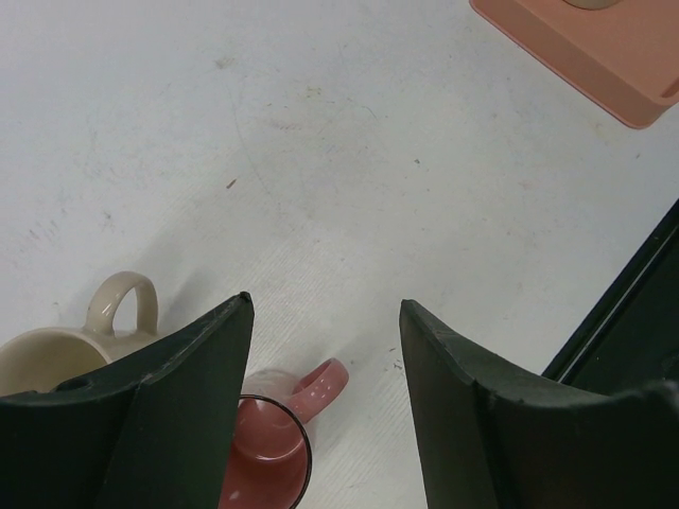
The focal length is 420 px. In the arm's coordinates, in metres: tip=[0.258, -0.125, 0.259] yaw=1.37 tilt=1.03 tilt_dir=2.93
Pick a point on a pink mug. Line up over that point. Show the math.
Pink mug: at (267, 476)
Where the gripper would land: (332, 316)
Offset right in the picture ≈ -0.051 m
Offset up in the picture ≈ -0.132 m
Picture right, in the arm's axes = (cos(yaw), sin(yaw)) = (cos(1.37), sin(1.37)) = (0.199, 0.980)
Picture up, in the arm's axes = (-sin(yaw), cos(yaw)) = (-0.980, 0.199)
Move = offset right * picture right + offset up * picture up = -0.051 * (0.199, 0.980) + (-0.132) * (-0.980, 0.199) = (0.119, -0.076) m
Target = tip + move = (0.258, -0.125) + (0.119, -0.076) = (0.377, -0.201) m
Length of the move = sqrt(0.119^2 + (-0.076)^2) = 0.141 m
Already lined up (within 0.02 m)? 0.141 >= 0.02, so no
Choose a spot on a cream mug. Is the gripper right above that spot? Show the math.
Cream mug: at (40, 357)
Where the gripper would land: (332, 316)
Offset right in the picture ≈ -0.194 m
Offset up in the picture ≈ -0.031 m
Picture right, in the arm's axes = (cos(yaw), sin(yaw)) = (cos(1.37), sin(1.37)) = (0.199, 0.980)
Picture up, in the arm's axes = (-sin(yaw), cos(yaw)) = (-0.980, 0.199)
Move = offset right * picture right + offset up * picture up = -0.194 * (0.199, 0.980) + (-0.031) * (-0.980, 0.199) = (-0.008, -0.196) m
Target = tip + move = (0.258, -0.125) + (-0.008, -0.196) = (0.250, -0.321) m
Length of the move = sqrt((-0.008)^2 + (-0.196)^2) = 0.196 m
Lined up (within 0.02 m)? 0.196 >= 0.02, so no
